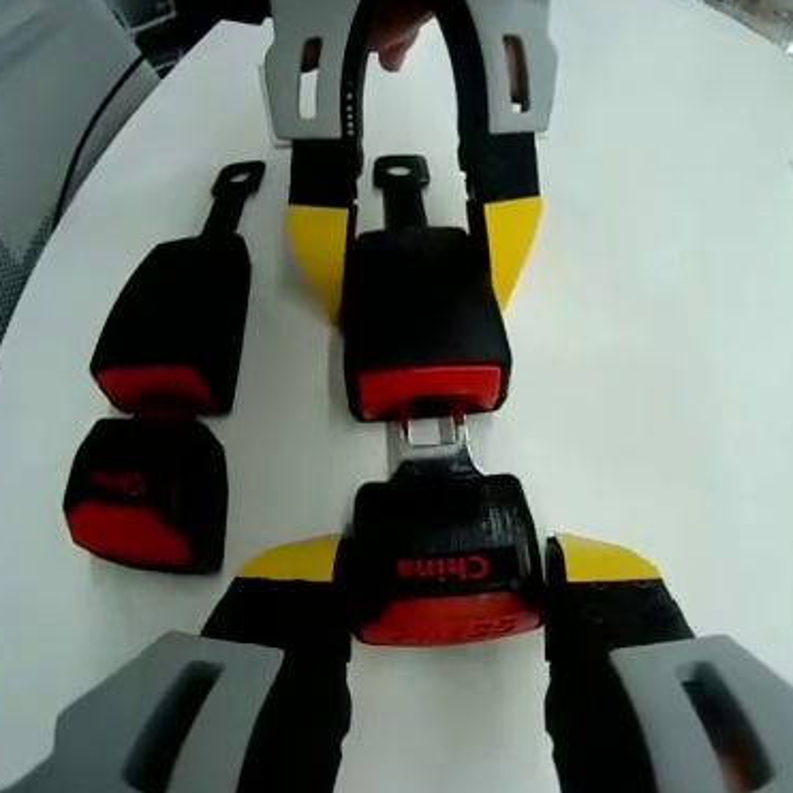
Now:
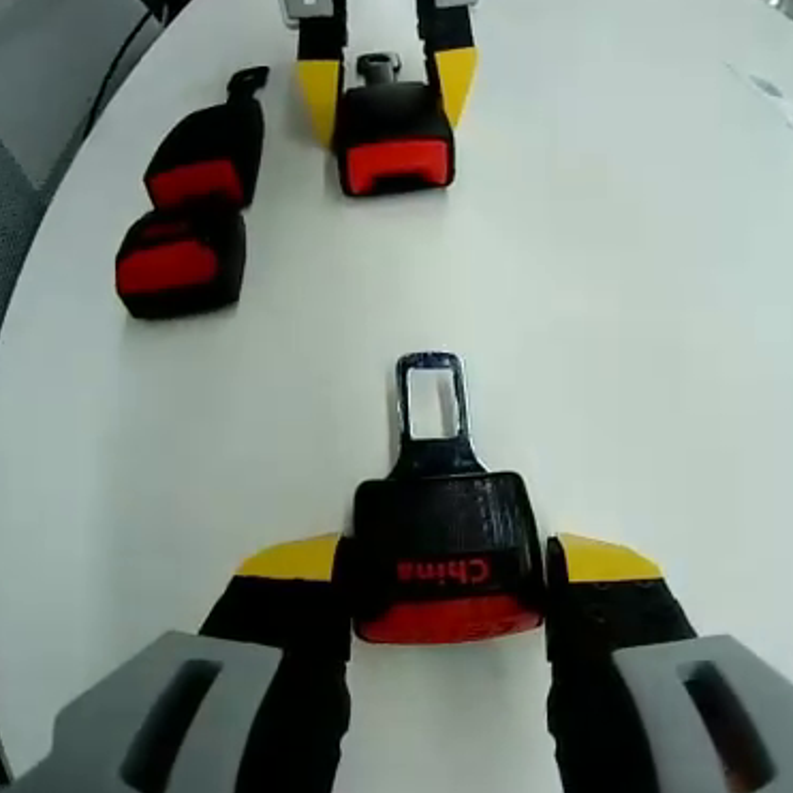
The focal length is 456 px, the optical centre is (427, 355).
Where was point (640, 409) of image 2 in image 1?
hidden
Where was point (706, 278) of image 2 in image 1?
[782, 513]
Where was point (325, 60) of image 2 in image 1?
[329, 208]
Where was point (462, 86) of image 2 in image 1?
[518, 256]
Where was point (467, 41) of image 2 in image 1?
[530, 188]
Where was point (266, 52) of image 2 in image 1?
[266, 135]
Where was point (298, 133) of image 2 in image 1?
[295, 289]
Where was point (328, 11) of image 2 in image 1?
[333, 131]
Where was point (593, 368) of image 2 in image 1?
hidden
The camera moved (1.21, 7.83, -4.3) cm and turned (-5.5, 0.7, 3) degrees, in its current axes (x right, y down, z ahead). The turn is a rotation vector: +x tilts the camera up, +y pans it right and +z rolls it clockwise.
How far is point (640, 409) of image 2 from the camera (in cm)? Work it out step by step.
Same point in image 1: hidden, so can't triangulate
Depth by eye ≈ 15.0 cm
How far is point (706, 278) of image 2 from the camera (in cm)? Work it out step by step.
Same point in image 1: (782, 513)
Lens distortion: too large to triangulate
Depth by eye ≈ 18.2 cm
